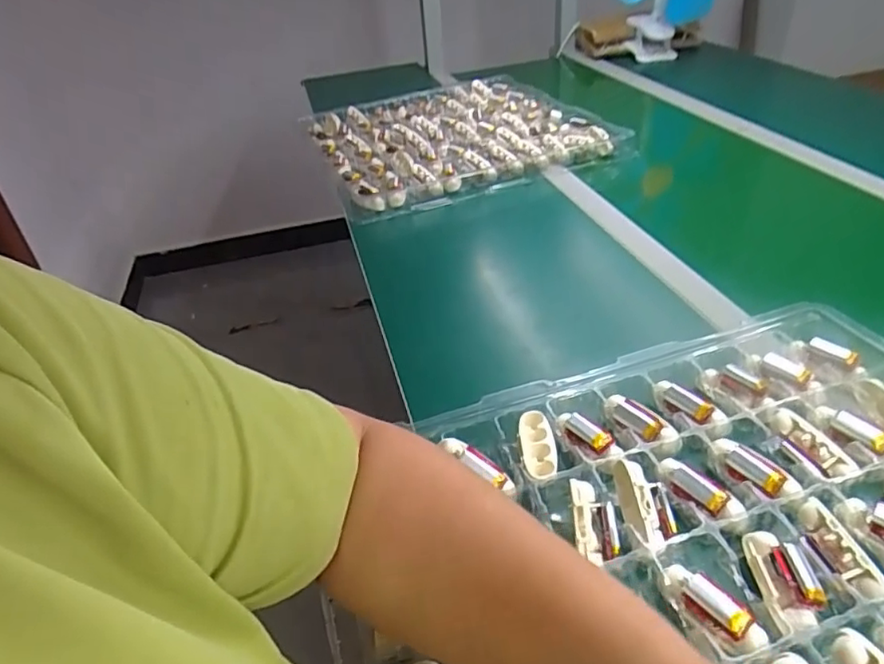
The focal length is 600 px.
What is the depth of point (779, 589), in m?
0.341
